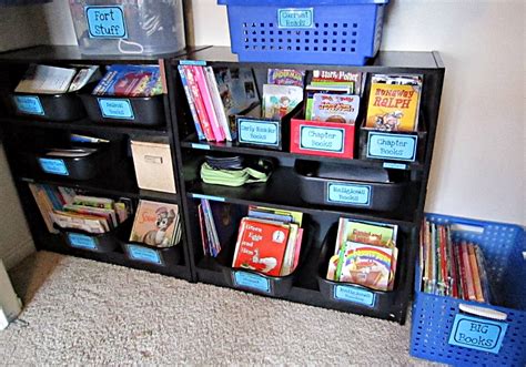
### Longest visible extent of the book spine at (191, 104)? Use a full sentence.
The estimated length of the book spine at (191, 104) is 0.23 metres.

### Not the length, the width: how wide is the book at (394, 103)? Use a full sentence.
Measured across, the book at (394, 103) comes to 0.14 metres.

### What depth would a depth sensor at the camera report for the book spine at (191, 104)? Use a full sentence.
The camera sees the book spine at (191, 104) at a depth of 1.73 metres.

